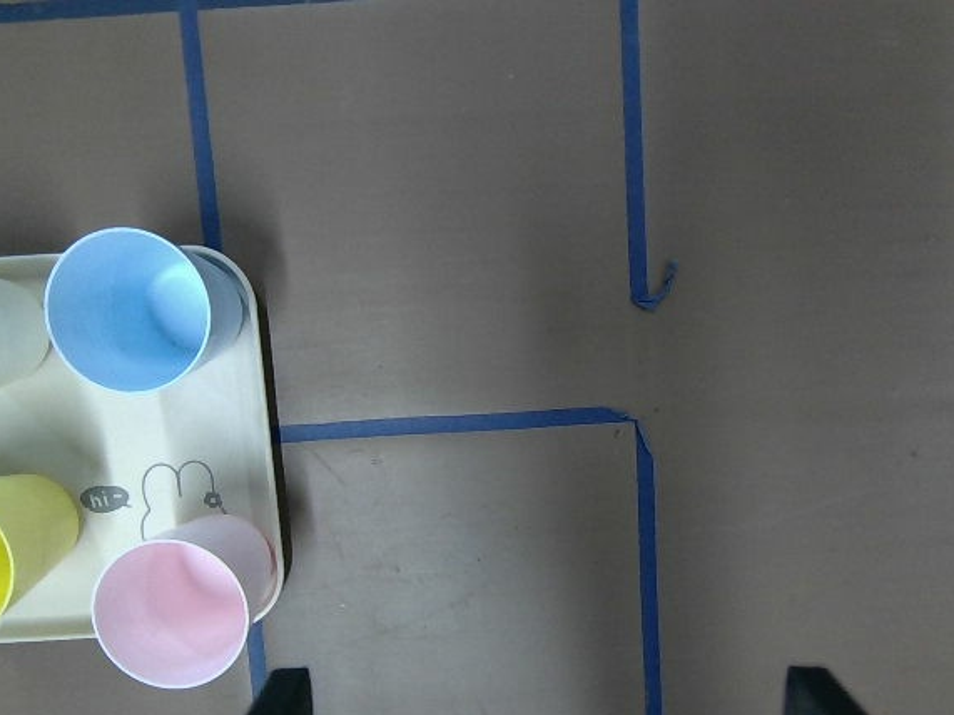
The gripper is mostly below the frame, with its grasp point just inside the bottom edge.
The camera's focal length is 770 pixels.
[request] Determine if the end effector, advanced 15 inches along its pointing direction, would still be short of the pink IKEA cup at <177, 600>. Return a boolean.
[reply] false
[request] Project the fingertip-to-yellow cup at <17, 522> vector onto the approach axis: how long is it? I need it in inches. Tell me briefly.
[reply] 8.9 inches or so.
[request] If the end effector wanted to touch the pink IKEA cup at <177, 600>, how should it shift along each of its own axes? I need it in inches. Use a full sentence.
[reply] It's 7.8 inches left, 3.4 inches down and 10.8 inches forward in the gripper's frame.
